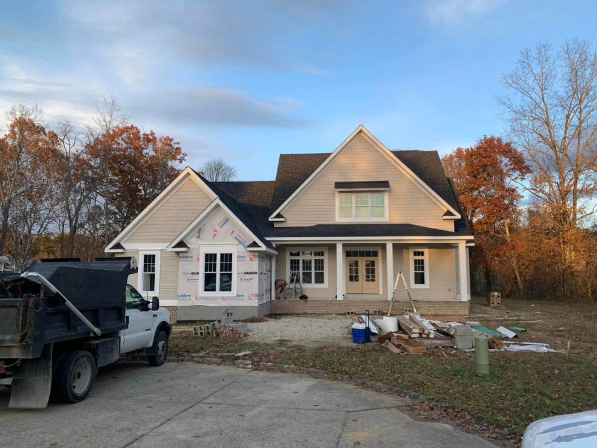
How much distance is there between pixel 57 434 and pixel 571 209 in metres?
31.3

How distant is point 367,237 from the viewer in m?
18.9

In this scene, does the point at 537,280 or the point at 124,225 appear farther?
the point at 124,225

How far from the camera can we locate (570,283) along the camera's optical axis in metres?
28.4

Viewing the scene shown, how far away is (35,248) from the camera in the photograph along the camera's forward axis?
36.0 m

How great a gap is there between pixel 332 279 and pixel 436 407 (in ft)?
48.3

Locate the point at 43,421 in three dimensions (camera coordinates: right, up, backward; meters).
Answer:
(-3.31, -2.57, -5.56)

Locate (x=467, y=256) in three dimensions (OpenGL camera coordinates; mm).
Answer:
(8735, -1686, -21988)

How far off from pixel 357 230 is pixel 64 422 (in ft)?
50.7

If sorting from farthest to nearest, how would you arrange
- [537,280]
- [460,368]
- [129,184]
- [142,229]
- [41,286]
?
[129,184], [537,280], [142,229], [460,368], [41,286]

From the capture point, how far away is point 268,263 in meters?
19.5

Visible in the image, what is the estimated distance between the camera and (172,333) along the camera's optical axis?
46.7ft

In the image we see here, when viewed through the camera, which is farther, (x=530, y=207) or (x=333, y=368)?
(x=530, y=207)

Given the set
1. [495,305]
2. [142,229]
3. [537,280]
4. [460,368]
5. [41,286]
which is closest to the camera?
[41,286]

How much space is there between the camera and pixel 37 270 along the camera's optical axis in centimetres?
661

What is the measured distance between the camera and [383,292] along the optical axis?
20.9 metres

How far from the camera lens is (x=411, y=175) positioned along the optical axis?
20.6m

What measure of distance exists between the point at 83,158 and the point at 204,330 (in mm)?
26429

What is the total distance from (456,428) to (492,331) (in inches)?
320

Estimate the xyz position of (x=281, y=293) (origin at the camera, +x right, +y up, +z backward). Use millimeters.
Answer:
(-834, -3370, -20707)

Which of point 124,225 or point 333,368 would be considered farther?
point 124,225

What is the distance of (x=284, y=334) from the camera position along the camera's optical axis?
13.5 metres

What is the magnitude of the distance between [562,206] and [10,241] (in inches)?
1541
